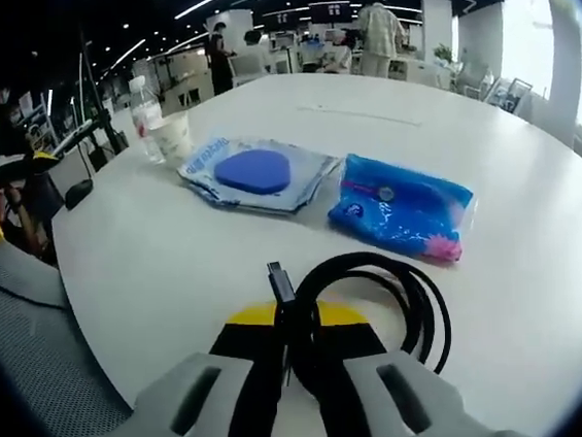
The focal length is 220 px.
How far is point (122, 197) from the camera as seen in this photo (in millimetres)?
299

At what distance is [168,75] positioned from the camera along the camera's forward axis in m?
3.94

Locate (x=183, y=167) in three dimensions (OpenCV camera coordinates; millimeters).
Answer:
(-156, -73, 283)

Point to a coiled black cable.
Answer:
[376, 306]

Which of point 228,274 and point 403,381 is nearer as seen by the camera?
point 403,381

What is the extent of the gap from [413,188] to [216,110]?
23.57 inches

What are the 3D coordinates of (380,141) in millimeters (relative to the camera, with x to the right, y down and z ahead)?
(144, -123, 314)

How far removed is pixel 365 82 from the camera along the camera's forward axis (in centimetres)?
66.8

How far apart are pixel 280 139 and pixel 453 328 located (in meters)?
0.35

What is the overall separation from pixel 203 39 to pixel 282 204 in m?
5.78

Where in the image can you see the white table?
(541, 224)

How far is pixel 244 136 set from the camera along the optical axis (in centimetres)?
38.3

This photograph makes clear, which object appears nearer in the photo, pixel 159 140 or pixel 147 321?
pixel 147 321

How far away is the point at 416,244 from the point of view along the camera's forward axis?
0.537 feet

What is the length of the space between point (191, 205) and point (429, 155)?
1.139 feet

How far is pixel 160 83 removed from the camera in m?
4.04

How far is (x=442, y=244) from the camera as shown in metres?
0.15

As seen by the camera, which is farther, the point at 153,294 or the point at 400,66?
the point at 400,66

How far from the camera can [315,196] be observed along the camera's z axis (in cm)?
21.3
